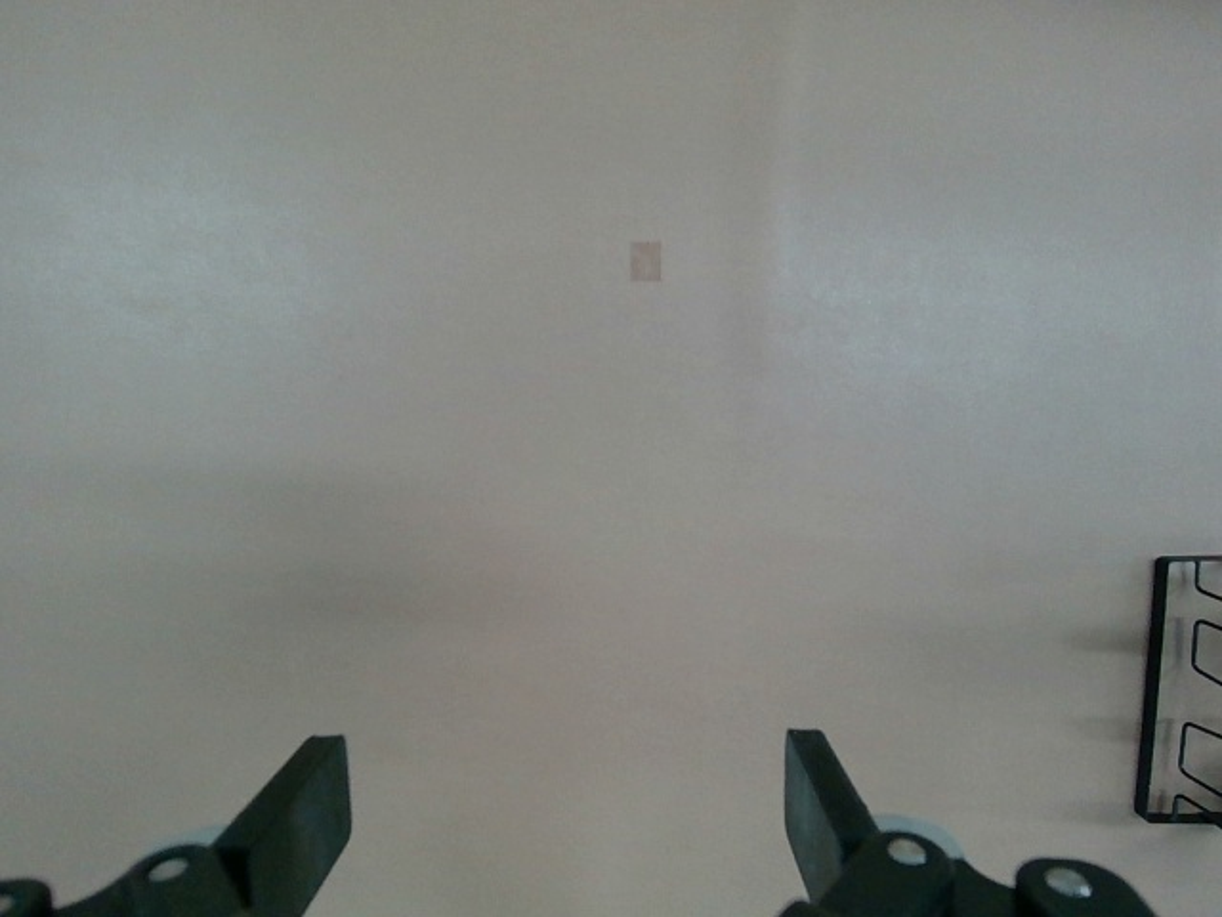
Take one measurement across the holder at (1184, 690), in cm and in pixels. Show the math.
Real span ≈ 22.6 cm
Edges: (1178, 556), (1178, 822)
Span in the image = 822 - 556 = 266 px
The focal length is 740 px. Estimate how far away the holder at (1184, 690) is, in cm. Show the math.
Distance from the camera = focal length · real span / span in the image = 740 · 22.6 / 266 = 62.9 cm
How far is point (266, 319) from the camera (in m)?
0.568
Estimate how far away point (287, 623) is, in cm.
59.6
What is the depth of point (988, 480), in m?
0.589
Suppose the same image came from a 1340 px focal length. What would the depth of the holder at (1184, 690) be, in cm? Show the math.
Distance from the camera = focal length · real span / span in the image = 1340 · 22.6 / 266 = 113.8 cm
